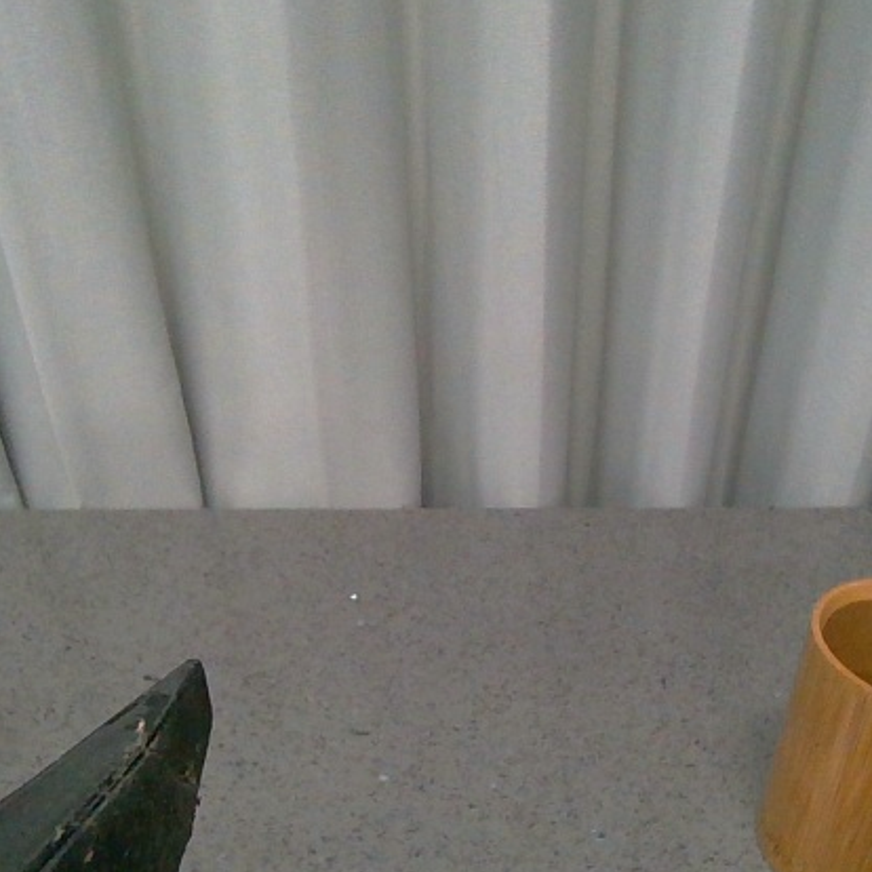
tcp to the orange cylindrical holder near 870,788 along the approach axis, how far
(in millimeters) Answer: approximately 148 millimeters
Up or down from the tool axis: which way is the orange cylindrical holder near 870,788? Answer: down
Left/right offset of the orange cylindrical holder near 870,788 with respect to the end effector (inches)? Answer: right by 5.8 inches
